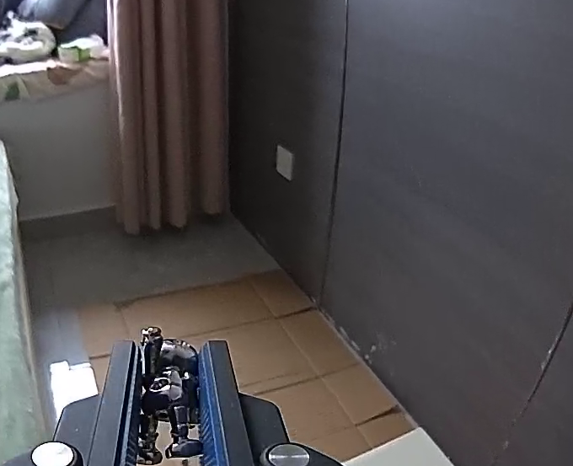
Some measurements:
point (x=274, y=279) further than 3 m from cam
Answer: No.
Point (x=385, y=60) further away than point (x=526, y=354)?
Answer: Yes.
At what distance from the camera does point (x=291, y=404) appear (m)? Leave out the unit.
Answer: 1.207
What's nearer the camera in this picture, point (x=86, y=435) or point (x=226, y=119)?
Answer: point (x=86, y=435)
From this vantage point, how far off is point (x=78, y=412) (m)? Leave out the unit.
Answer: 0.089
